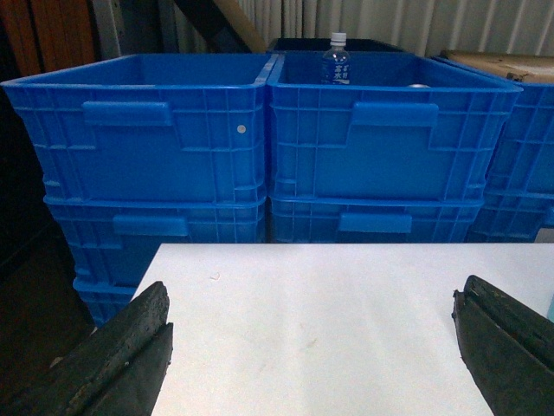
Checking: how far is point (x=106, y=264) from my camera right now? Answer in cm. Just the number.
54.1
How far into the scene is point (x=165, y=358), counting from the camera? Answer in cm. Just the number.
9.7
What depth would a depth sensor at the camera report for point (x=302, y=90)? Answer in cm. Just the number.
42.5
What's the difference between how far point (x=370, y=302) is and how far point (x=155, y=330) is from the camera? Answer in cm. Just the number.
31.4
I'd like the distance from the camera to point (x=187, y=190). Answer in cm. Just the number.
47.1
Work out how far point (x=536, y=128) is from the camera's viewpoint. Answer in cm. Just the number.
48.3
